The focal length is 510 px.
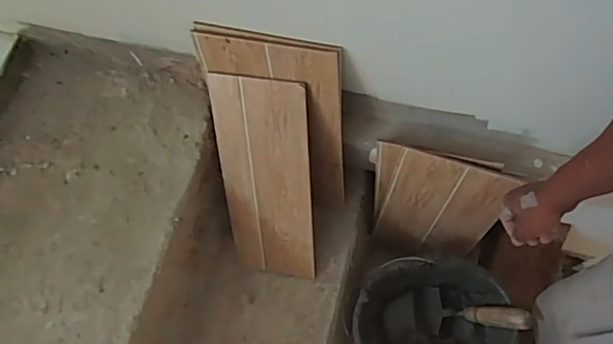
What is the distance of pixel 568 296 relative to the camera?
2.212ft

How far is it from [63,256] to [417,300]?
626 millimetres

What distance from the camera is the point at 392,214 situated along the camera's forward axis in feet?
3.302

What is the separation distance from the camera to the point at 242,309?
0.983 meters

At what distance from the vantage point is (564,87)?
673 millimetres

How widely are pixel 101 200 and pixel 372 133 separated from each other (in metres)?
0.449

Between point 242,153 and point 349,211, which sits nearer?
point 242,153

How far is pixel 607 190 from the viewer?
22.10 inches

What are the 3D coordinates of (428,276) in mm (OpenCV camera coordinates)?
(245, 207, 995)

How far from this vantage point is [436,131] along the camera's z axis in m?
0.823

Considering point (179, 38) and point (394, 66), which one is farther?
point (179, 38)

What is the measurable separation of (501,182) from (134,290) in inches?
23.09

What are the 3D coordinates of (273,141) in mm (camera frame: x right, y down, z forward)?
(-47, -48, 792)

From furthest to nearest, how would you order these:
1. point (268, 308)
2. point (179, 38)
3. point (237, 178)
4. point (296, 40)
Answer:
point (268, 308) → point (237, 178) → point (179, 38) → point (296, 40)

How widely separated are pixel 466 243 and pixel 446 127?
1.029ft

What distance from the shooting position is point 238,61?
0.729m

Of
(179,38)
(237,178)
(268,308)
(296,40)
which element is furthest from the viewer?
(268,308)

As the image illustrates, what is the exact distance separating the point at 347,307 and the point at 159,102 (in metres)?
0.479

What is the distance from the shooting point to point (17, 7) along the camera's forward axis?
0.804m

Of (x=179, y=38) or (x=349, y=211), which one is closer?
(x=179, y=38)

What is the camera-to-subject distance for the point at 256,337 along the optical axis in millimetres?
965

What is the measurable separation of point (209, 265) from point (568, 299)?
648 mm

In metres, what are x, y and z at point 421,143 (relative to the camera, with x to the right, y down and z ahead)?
(0.198, -0.049, 0.849)
